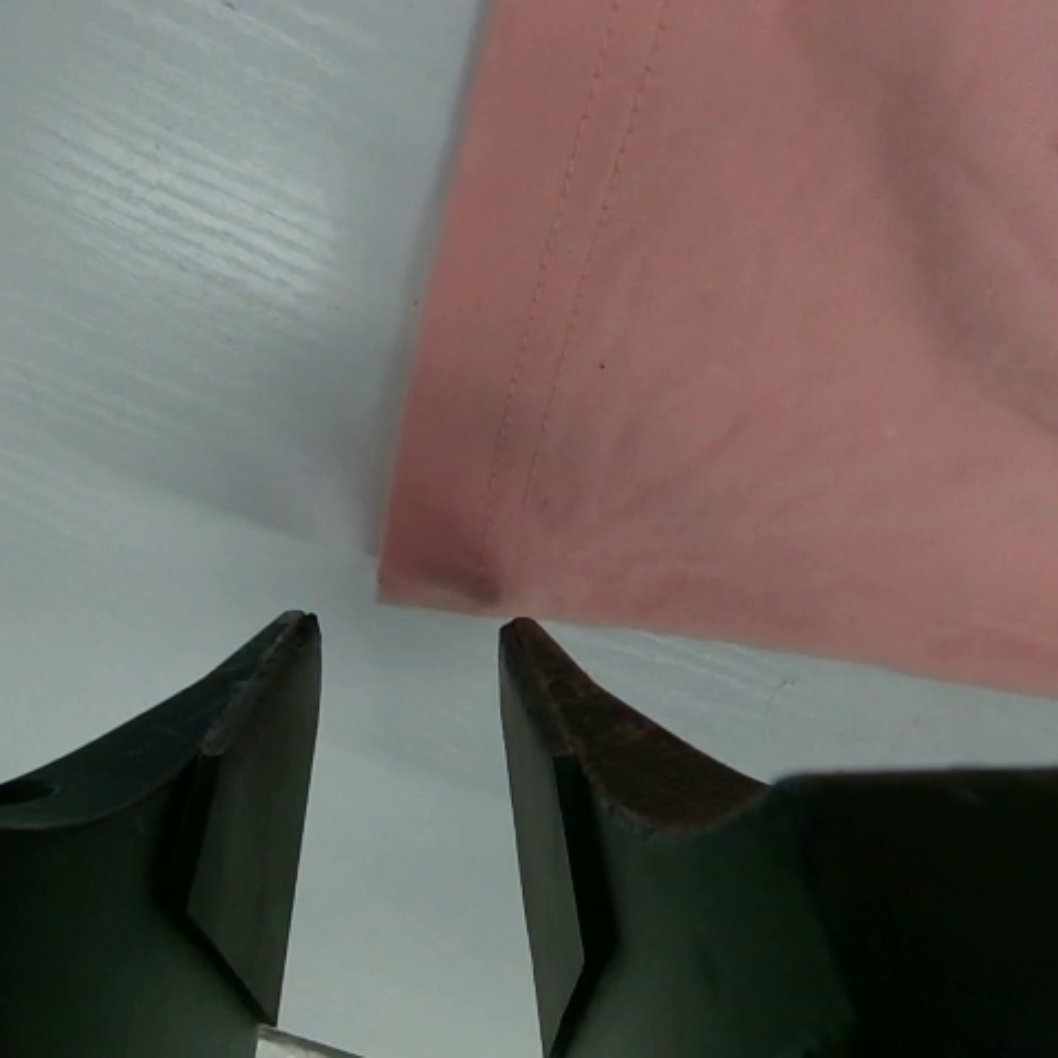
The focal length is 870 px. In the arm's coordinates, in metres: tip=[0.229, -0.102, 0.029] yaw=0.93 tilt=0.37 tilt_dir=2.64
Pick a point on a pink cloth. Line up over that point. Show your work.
Pink cloth: at (781, 362)
Going straight down, the gripper lands at: (417, 573)
Offset right in the image ≈ 0.061 m
Offset up in the image ≈ 0.044 m
Image right, in the arm's axes = (cos(yaw), sin(yaw)) = (cos(0.93), sin(0.93)) = (0.598, 0.802)
Image up, in the arm's axes = (-sin(yaw), cos(yaw)) = (-0.802, 0.598)
Move = offset right * image right + offset up * image up = 0.061 * (0.598, 0.802) + 0.044 * (-0.802, 0.598) = (0.001, 0.075) m
Goal = tip + move = (0.229, -0.102) + (0.001, 0.075) = (0.230, -0.027) m
Length of the move = sqrt(0.001^2 + 0.075^2) = 0.075 m
Lined up before moving (within 0.02 m)? 0.075 >= 0.02, so no
